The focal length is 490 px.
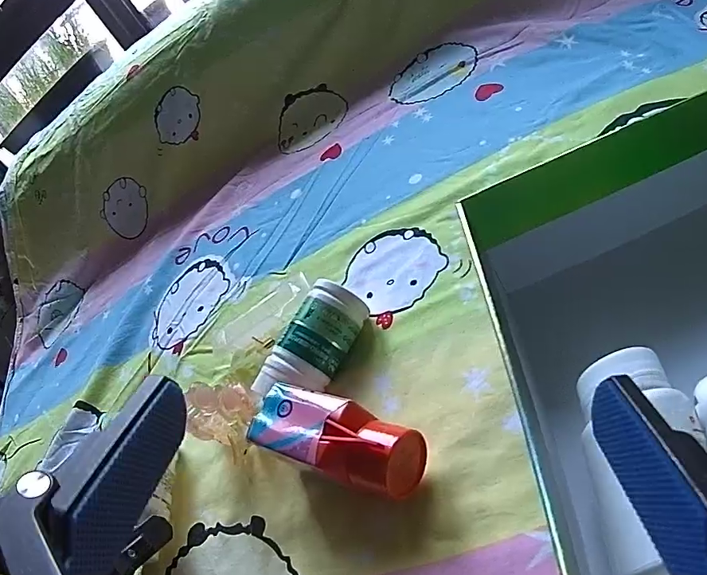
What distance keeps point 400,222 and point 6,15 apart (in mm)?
1309

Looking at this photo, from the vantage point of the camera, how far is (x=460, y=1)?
1.509 feet

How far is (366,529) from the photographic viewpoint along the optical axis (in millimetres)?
221

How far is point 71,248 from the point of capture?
615mm

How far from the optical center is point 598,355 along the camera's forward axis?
0.205 meters

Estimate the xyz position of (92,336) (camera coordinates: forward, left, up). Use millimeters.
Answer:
(526, 313, -64)

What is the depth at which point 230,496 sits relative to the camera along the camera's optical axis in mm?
279

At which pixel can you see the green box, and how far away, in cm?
(630,166), 19.8 cm

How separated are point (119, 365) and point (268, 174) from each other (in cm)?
25.7

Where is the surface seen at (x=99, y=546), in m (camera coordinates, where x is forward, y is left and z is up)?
(0.074, 0.048, -0.049)

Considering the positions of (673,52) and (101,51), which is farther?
(101,51)

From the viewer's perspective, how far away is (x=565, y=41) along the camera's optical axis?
369mm

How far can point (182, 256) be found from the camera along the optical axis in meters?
0.497

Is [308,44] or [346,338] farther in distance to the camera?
[308,44]

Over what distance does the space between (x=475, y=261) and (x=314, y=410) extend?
101 mm

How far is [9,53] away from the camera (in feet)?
3.266

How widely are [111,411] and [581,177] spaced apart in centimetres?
42.4

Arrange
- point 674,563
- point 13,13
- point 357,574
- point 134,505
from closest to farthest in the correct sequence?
1. point 674,563
2. point 134,505
3. point 357,574
4. point 13,13
